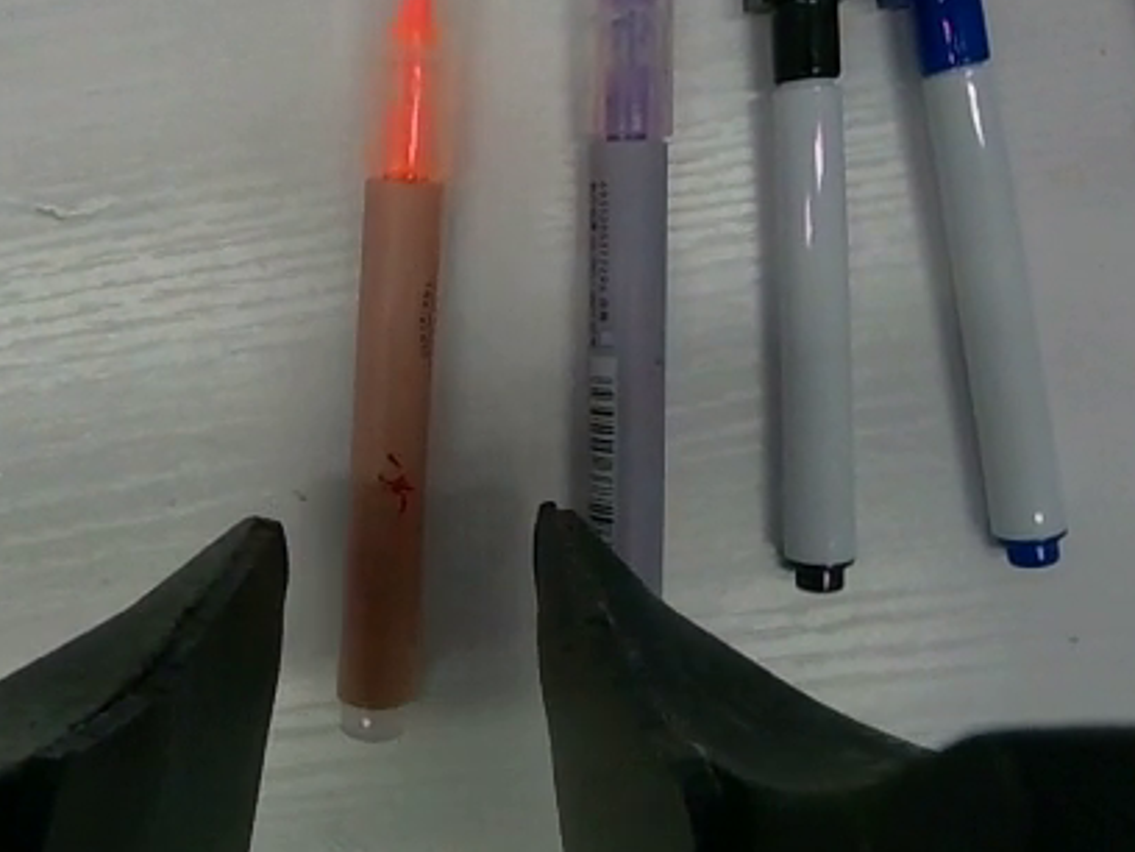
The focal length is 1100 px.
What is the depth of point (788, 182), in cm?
15.2
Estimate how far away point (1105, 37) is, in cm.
15.1
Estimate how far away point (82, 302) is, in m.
0.159
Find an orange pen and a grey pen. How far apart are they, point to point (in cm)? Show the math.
Orange pen: pixel (393, 419), depth: about 15.4 cm
Grey pen: pixel (621, 335), depth: about 15.2 cm
Gap across the image: about 3.4 cm
Depth gap = 15.4 - 15.2 = 0.2 cm
Straight-line distance = sqrt(gap across the image^2 + depth gap^2) = sqrt(3.4^2 + 0.2^2) = 3.4 cm
